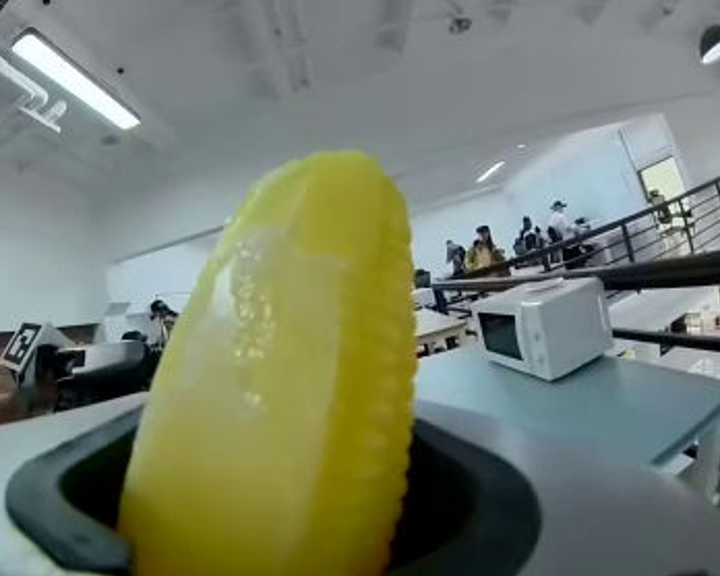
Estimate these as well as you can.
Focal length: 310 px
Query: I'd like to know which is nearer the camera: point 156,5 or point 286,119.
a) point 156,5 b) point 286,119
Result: a
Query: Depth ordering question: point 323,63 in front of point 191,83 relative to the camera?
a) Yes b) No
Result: b
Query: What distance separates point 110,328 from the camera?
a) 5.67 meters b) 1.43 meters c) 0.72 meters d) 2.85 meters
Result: d
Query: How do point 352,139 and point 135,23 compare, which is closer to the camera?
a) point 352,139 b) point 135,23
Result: b
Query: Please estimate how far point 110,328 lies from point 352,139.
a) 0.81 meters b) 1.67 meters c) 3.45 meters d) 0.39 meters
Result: c
